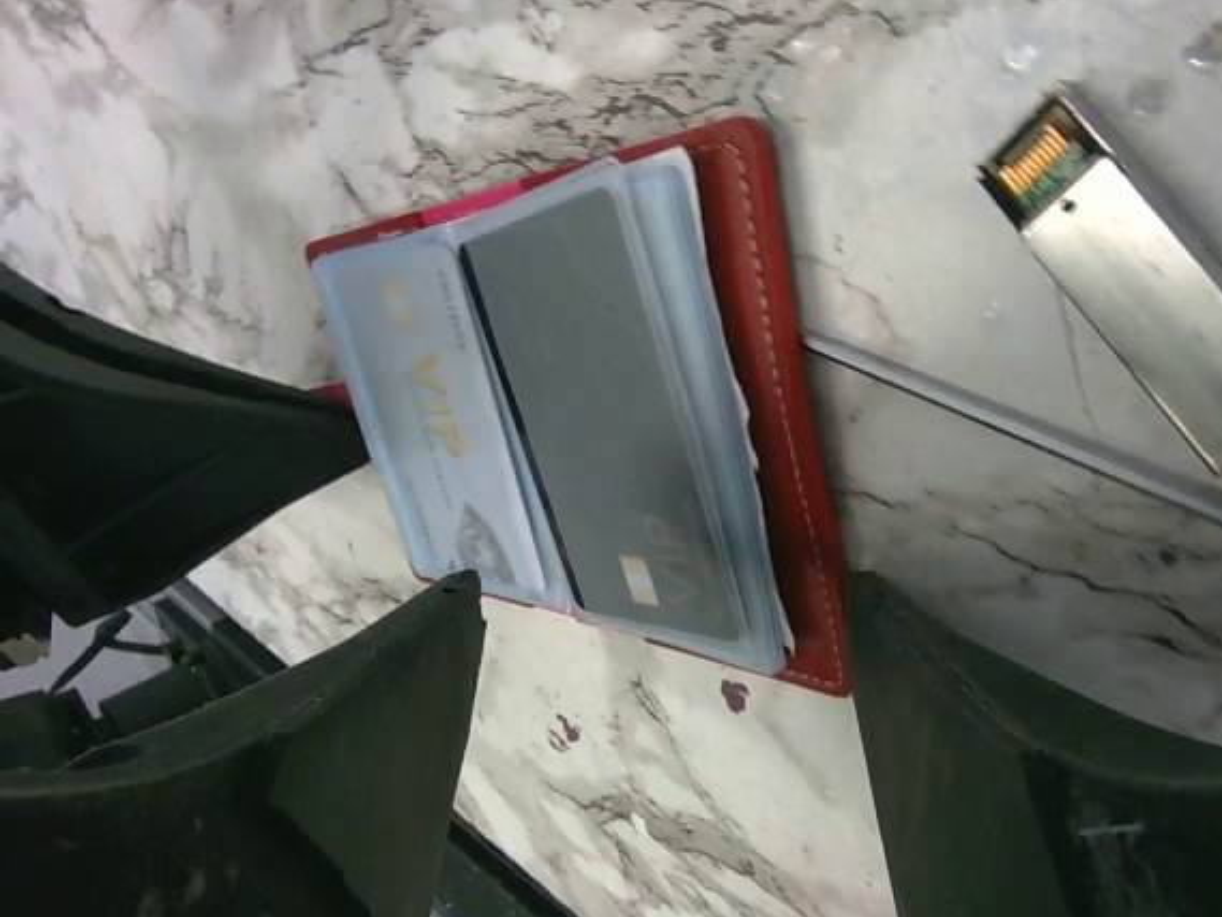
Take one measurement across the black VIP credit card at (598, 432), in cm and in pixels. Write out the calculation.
Real span ≈ 8.4 cm
Endpoints: (533, 215), (657, 624)
Span in the image = √((657 − 533)² + (624 − 215)²) = 427 px
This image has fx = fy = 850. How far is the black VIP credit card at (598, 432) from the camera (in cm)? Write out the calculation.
Depth = focal length × real span / span in the image = 850 × 8.4 / 427 = 16.7 cm
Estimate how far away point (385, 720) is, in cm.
10.2
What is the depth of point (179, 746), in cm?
7.6
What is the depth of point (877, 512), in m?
0.143
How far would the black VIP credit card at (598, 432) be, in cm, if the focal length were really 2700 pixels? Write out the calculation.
Depth = focal length × real span / span in the image = 2700 × 8.4 / 427 = 53.1 cm
